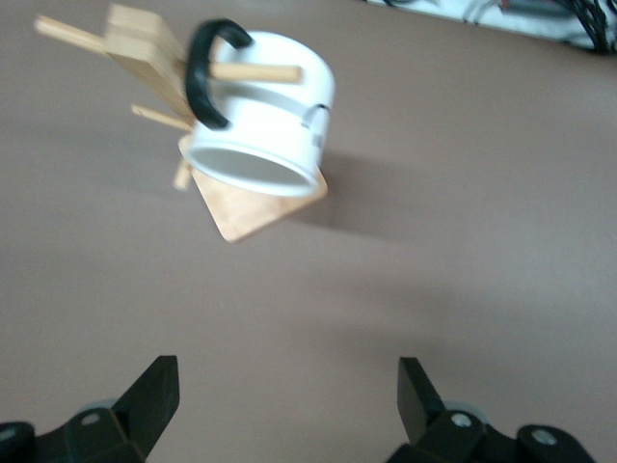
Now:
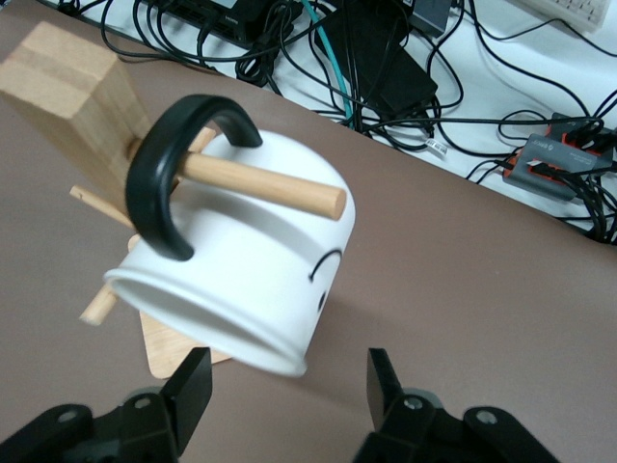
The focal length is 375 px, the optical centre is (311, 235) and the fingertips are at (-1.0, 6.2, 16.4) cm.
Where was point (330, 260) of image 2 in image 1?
[316, 115]
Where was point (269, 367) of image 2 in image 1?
[297, 194]
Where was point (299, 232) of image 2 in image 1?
[287, 98]
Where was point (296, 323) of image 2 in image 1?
[304, 155]
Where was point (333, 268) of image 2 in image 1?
[321, 119]
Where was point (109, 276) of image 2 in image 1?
[186, 150]
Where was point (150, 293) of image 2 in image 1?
[214, 159]
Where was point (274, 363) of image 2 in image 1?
[296, 191]
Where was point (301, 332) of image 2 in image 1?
[308, 161]
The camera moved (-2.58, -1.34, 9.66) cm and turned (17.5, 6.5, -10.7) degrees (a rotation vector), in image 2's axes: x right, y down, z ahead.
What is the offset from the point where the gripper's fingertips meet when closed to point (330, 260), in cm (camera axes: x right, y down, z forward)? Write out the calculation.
Same point in image 1: (316, 115)
Lens distortion: small
Corrected for the turn = (316, 115) rotated by (-17.5, -6.5, 10.7) degrees = (285, 232)
Parallax in x = 285 − 330 = -45 px
Pixels from centre = 285 − 311 = -26 px
Depth = (focal length × move right − pixels from centre × move ahead) / parallax = (375 × (-2.58) − (-26) × 9.66) / (-45) = (-967.5 − (-251.16)) / (-45) = -716.34 / (-45) = 15.9 cm
Right of the camera = (x − centre x) × depth / focal length = (330 − 311) × 15.9 / 375 = 0.8 cm
Down from the camera = (y − centre y) × depth / focal length = (260 − 235) × 15.9 / 375 = 1.1 cm
Offset = (right, down, depth) − fingertips = (0.8, 1.1, 15.9) − (-1.0, 6.2, 16.4) = (1.8, -5.1, -0.5) cm
Between the fingers? no
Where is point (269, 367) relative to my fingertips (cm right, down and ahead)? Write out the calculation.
Same point in image 1: (297, 194)
Lens distortion: small
Corrected for the turn = (297, 194) rotated by (-17.5, -6.5, 10.7) degrees = (251, 303)
Parallax in y = 303 − 367 = -64 px
Pixels from centre = 303 − 235 = 68 px
Depth = (focal length × move down − pixels from centre × move ahead) / parallax = (375 × (-1.34) − 68 × 9.66) / (-64) = (-502.5 − 656.88) / (-64) = -1159.38 / (-64) = 18.1 cm
Right of the camera = (x − centre x) × depth / focal length = (269 − 311) × 18.1 / 375 = -2.0 cm
Down from the camera = (y − centre y) × depth / focal length = (367 − 235) × 18.1 / 375 = 6.4 cm
Offset = (right, down, depth) − fingertips = (-2.0, 6.4, 18.1) − (-1.0, 6.2, 16.4) = (-1.0, 0.2, 1.7) cm
Between the fingers? no
